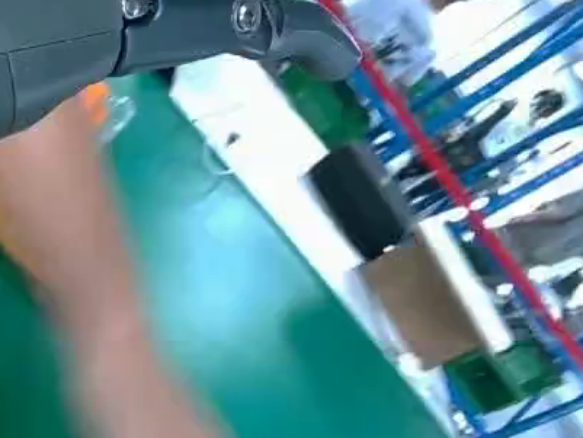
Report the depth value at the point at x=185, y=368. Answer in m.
0.52
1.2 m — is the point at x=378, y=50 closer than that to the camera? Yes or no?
no
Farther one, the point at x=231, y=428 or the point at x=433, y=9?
point at x=433, y=9
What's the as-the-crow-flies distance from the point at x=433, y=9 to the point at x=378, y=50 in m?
0.27
